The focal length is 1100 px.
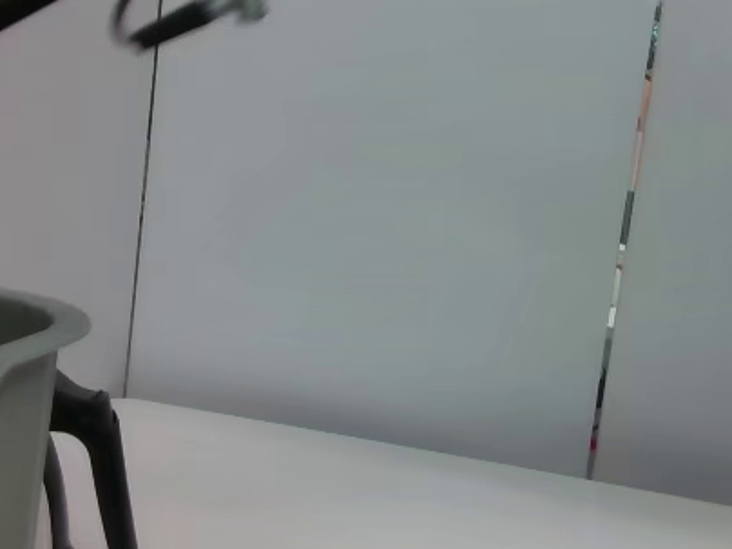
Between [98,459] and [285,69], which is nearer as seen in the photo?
[98,459]

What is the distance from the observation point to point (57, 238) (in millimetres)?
820

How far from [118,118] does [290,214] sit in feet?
0.510

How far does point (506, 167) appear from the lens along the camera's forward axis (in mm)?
879

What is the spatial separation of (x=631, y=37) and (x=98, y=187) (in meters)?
0.430

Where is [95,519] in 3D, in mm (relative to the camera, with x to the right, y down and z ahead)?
(-157, 143, 661)

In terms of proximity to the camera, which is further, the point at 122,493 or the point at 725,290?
the point at 725,290

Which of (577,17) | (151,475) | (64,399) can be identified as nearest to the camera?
(64,399)

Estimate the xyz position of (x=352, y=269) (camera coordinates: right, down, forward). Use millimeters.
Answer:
(-11, -4, 911)

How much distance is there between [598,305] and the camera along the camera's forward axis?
0.881m

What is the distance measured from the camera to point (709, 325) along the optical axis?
867mm

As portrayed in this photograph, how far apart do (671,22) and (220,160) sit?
37.8 centimetres

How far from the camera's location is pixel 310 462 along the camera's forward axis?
0.810m

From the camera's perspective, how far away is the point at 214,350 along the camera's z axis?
3.090 ft

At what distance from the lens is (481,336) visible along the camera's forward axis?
35.47 inches

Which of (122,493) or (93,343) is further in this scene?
(93,343)

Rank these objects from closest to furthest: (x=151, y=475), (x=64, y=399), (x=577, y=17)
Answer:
1. (x=64, y=399)
2. (x=151, y=475)
3. (x=577, y=17)

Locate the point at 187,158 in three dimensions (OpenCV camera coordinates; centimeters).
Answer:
(-14.8, -9.7, 92.2)

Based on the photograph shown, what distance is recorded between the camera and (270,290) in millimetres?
926

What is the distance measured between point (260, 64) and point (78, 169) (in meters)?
0.171

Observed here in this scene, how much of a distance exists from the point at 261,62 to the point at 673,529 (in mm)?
478

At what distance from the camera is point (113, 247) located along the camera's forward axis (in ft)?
2.972

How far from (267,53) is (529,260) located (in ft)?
0.890
